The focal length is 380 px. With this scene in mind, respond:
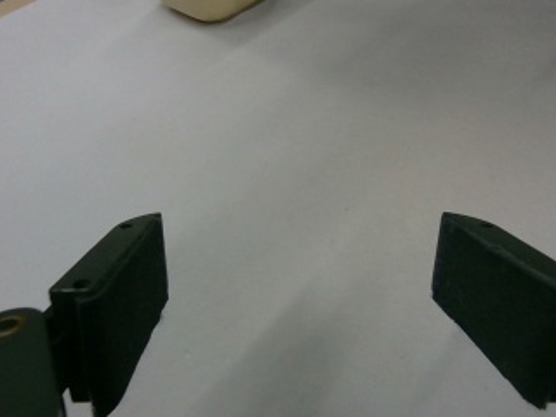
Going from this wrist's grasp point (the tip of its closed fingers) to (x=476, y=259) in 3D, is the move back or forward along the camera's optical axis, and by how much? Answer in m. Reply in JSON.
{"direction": "back", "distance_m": 0.030}

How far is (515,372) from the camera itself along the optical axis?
76mm

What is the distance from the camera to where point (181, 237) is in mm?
172

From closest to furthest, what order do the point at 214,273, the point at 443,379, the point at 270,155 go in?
the point at 443,379 → the point at 214,273 → the point at 270,155

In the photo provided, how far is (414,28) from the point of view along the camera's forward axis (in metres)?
0.26

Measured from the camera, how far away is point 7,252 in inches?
6.92

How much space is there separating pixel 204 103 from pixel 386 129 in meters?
0.11

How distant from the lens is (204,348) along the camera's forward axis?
5.58 inches

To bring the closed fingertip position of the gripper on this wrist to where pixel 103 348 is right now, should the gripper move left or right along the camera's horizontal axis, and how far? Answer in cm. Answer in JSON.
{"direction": "left", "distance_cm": 3.8}

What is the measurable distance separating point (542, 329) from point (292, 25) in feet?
0.84

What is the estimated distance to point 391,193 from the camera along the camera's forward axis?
17.6 centimetres

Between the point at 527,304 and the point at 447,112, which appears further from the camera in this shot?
the point at 447,112

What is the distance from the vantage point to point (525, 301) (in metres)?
0.07

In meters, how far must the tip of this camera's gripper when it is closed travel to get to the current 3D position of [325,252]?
0.05

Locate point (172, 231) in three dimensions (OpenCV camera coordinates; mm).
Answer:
(-49, 11, 174)

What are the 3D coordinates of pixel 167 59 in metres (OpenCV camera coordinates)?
(-0.077, -0.103, 0.260)

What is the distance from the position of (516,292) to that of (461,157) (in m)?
0.13

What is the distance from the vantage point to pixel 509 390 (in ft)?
0.41

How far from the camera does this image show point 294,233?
0.17 meters

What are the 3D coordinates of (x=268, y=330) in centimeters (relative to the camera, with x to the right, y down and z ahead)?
(-0.4, 4.7, 14.3)

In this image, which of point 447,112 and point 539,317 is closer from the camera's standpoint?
point 539,317

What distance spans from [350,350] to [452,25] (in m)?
0.23

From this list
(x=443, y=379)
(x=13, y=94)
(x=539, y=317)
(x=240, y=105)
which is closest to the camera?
(x=539, y=317)

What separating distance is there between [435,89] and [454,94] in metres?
0.01

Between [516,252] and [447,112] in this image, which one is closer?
[516,252]

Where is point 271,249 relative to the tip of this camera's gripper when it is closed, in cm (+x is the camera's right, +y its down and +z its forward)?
(-1.0, 1.0, 5.0)
